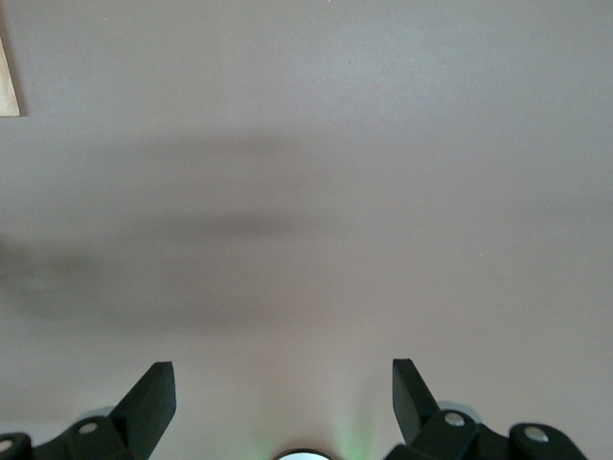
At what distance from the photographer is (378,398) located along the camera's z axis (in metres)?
0.646

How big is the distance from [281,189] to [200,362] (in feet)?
1.088

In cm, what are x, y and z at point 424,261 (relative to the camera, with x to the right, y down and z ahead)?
(17.6, 4.5, 56.2)

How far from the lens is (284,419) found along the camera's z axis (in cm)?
66.3

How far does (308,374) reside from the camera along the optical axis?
631 millimetres

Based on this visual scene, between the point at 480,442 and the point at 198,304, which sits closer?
the point at 480,442

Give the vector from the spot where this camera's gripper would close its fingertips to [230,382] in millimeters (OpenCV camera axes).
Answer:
(-125, 202, 475)

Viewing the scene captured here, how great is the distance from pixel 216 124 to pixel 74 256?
0.306 metres

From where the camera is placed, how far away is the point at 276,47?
1.542ft

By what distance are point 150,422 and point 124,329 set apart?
0.548m

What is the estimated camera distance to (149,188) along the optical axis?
530mm

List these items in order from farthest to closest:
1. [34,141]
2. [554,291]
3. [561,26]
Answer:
[554,291]
[34,141]
[561,26]

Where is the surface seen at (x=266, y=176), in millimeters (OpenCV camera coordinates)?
(-59, -77, 523)

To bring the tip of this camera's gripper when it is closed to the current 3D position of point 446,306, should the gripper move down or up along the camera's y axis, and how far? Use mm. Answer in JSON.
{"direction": "down", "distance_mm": 59}

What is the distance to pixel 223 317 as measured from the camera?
1.959 feet

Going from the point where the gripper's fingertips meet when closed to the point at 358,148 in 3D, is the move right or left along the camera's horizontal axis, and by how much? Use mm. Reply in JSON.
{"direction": "right", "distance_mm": 79}

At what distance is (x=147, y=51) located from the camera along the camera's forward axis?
0.473m

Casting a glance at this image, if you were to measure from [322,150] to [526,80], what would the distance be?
28.1 centimetres

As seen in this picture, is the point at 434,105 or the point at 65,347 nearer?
the point at 434,105

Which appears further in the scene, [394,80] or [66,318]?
[66,318]

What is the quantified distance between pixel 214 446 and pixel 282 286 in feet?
1.182

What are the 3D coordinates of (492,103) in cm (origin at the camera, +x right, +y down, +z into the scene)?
(24.4, -17.1, 48.8)

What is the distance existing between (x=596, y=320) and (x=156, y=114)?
2.424 ft

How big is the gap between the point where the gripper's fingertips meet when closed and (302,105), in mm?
399

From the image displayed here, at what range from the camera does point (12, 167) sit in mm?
521

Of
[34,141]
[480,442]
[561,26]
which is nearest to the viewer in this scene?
[480,442]

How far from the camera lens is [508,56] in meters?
0.470
